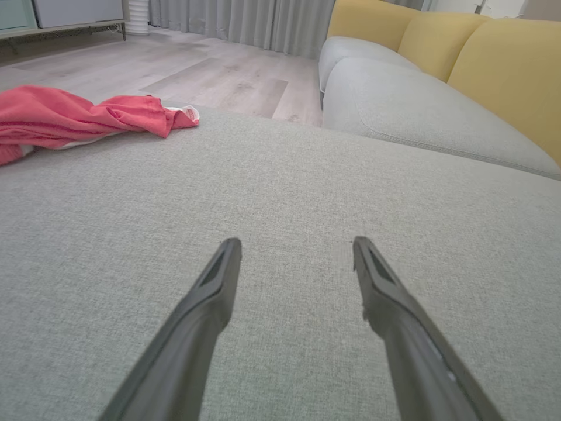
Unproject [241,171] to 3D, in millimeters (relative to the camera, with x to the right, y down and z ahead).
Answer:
(-41, -41, 301)

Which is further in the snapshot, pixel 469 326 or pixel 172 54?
pixel 172 54

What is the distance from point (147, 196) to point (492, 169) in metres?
0.476

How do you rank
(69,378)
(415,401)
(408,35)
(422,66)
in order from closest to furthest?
(415,401)
(69,378)
(422,66)
(408,35)

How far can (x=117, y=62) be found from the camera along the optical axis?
1.974 m

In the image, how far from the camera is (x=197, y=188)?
10.59 inches

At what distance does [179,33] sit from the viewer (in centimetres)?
336.6

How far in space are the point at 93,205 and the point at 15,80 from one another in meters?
1.795

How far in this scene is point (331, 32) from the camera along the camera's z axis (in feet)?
8.510

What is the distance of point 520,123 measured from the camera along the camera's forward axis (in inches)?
34.67

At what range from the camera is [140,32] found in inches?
112.52

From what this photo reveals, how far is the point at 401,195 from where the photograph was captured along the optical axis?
0.302m

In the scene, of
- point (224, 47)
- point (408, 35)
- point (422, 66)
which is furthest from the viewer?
point (224, 47)

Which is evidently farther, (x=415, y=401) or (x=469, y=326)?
(x=469, y=326)

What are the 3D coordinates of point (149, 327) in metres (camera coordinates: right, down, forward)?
(-0.078, 0.070, 0.169)

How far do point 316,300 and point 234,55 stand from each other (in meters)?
3.053

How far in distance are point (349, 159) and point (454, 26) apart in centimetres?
173.3

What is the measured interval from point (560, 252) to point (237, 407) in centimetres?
33.5

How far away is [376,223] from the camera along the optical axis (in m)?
0.261

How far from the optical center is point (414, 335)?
0.211 ft

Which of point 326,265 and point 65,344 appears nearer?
point 65,344

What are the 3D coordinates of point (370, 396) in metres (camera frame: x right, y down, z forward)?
(0.051, 0.107, 0.155)

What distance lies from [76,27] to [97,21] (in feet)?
0.766
